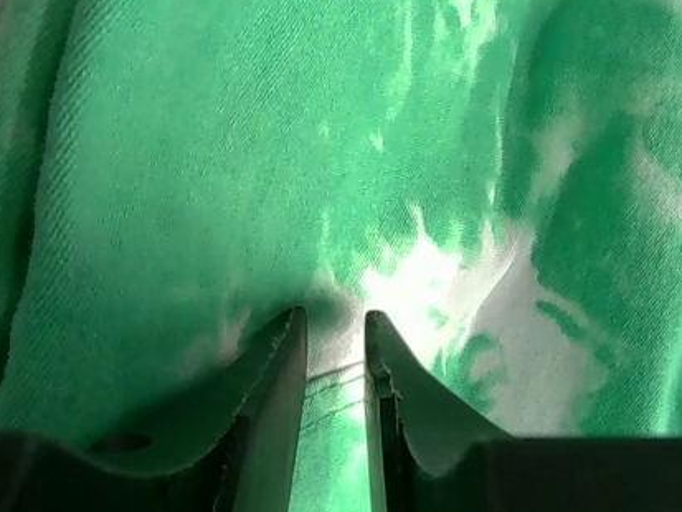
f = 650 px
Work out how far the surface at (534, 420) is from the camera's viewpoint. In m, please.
0.185 m from the camera.
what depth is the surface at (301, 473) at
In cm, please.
It's about 14.9 cm away.
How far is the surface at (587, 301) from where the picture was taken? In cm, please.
Around 18.2 cm.
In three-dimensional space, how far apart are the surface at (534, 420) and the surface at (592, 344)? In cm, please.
Approximately 2.7 cm.
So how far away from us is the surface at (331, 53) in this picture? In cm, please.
Maybe 12.9 cm.
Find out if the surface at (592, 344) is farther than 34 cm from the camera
Nope
